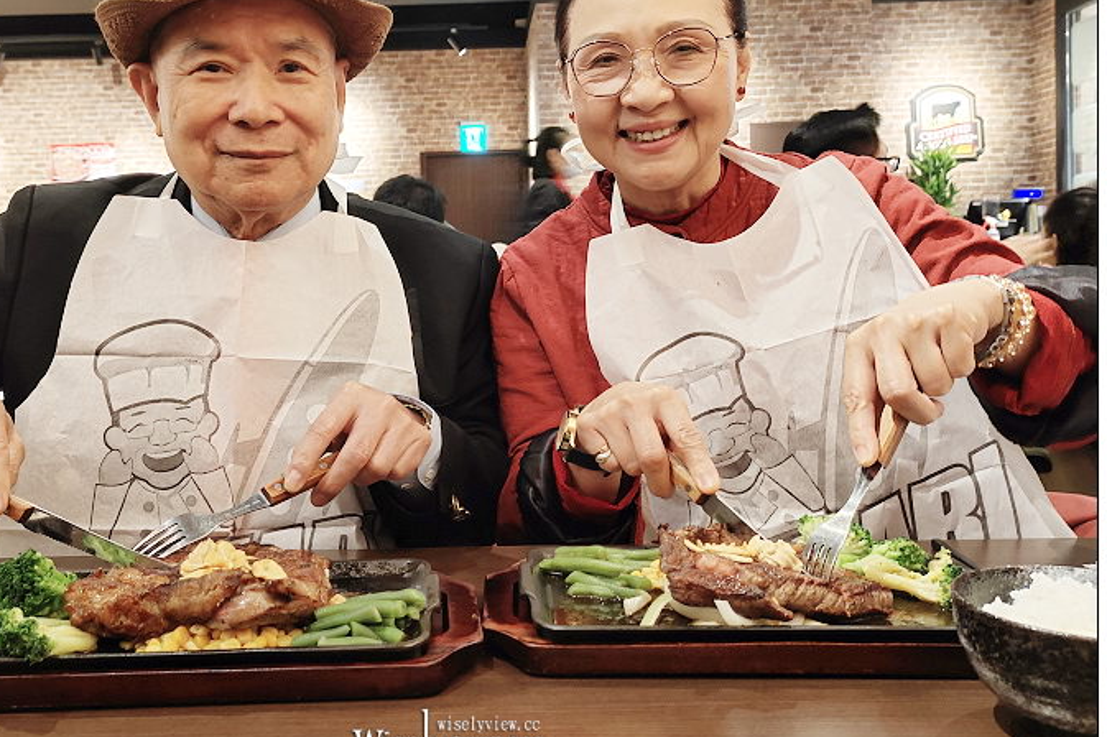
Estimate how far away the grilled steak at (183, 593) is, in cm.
61.8
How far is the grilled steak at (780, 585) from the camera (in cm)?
64.8
